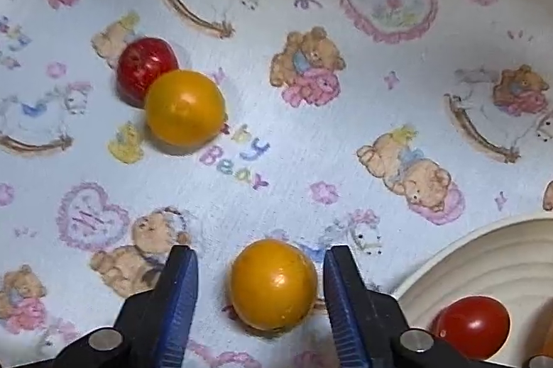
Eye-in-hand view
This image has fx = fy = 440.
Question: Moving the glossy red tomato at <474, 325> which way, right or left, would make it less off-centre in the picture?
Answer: left

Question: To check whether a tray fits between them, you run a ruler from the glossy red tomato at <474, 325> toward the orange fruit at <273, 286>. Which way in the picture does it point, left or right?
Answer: left

